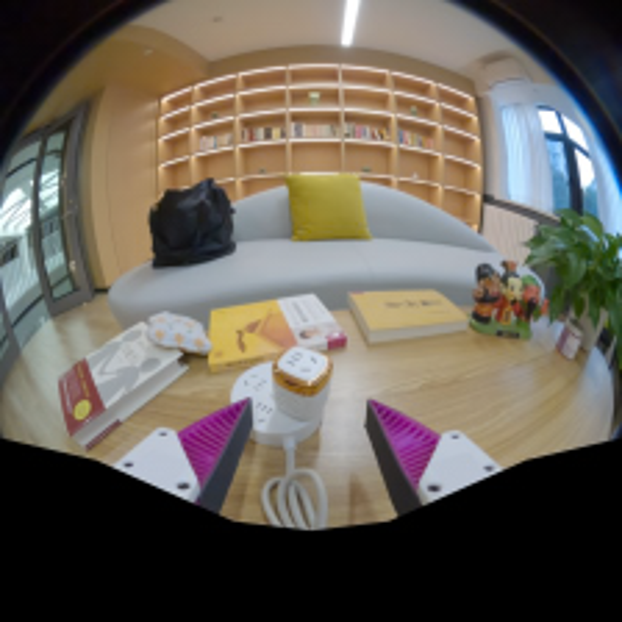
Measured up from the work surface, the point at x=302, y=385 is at 0.081 meters.
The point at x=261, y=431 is 0.026 meters above the work surface.
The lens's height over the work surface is 0.225 meters.
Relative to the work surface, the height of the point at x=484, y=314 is 0.030 meters.
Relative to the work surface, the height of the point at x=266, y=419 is 0.028 meters.
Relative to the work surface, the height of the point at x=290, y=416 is 0.030 meters.
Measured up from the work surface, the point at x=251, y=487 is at 0.000 meters.
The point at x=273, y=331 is 0.016 meters above the work surface.
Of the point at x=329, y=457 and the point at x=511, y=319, the point at x=511, y=319 is higher.
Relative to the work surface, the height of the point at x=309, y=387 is 0.079 meters.
